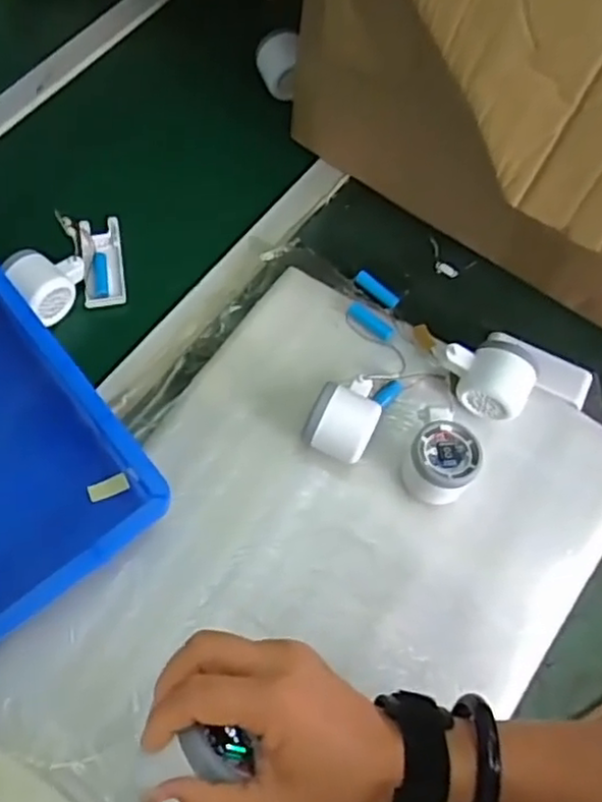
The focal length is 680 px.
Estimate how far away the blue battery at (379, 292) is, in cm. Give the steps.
Opposite edges: (356, 273), (396, 306)
Physical size ≈ 5.2 cm
Size in the image = √((396 − 356)² + (306 − 273)²) = 52 px
Depth = focal length × physical size ÷ size in the image = 680 × 5.2 ÷ 52 = 68.0 cm
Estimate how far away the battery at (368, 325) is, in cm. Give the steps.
Opposite edges: (349, 305), (392, 337)
Physical size ≈ 5.3 cm
Size in the image = √((392 − 349)² + (337 − 305)²) = 54 px
Depth = focal length × physical size ÷ size in the image = 680 × 5.3 ÷ 54 = 66.7 cm
